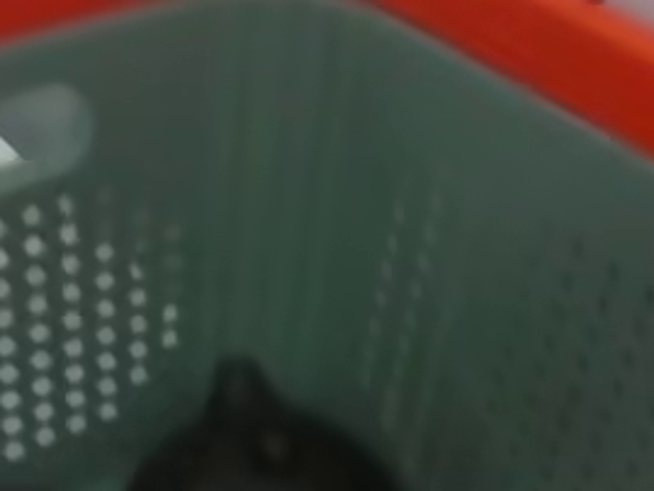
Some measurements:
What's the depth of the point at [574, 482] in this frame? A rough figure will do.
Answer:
0.38 m.
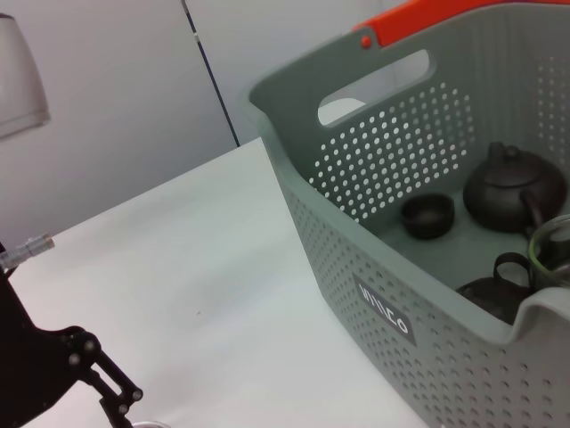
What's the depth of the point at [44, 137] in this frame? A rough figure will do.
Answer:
0.76 m.
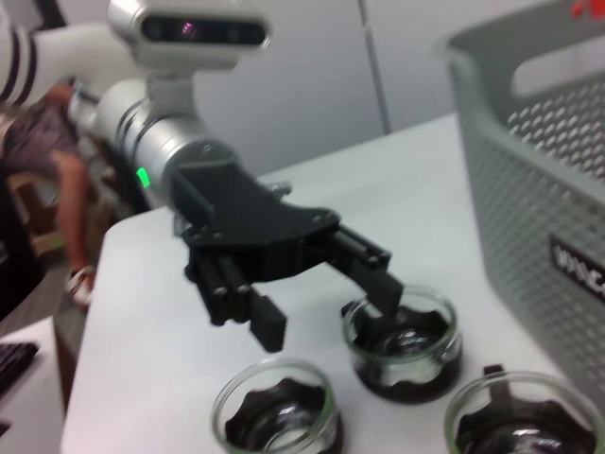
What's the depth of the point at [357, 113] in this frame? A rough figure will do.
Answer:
0.84 m.
